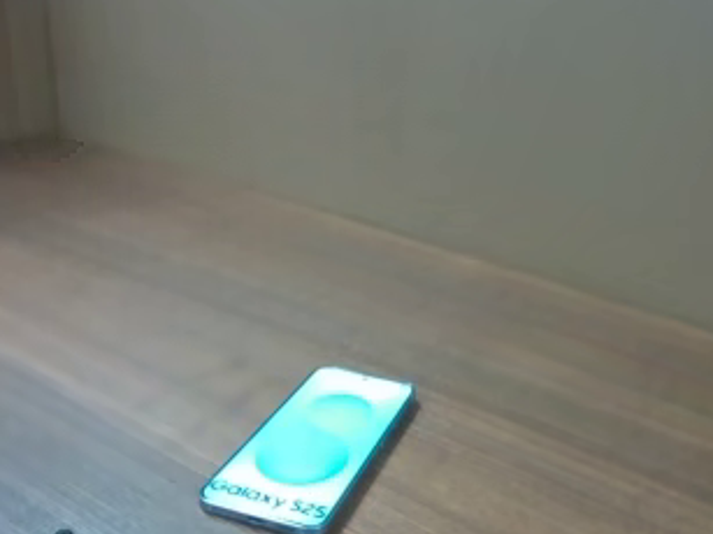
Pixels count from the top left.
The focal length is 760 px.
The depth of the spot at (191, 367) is 507 mm.
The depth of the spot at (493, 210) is 690 mm.
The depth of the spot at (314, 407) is 451 mm.
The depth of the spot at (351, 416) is 443 mm.
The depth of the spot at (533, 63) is 625 mm.
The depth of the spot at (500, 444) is 434 mm.
